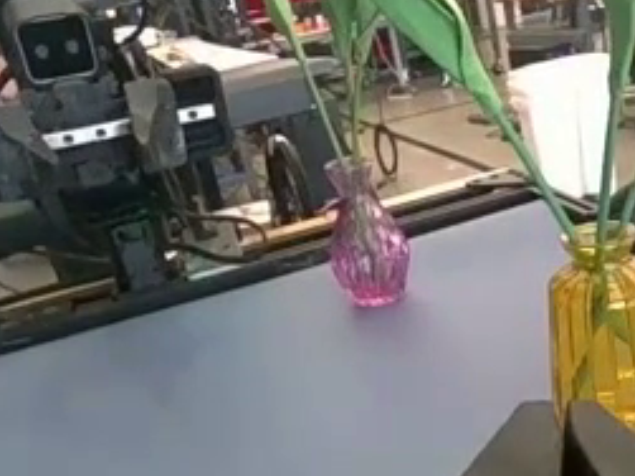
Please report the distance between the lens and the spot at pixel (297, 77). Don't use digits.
One hundred seventeen centimetres.
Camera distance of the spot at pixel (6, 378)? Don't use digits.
Sixty-seven centimetres.
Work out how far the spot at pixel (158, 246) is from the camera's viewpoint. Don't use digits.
Seventy-six centimetres.
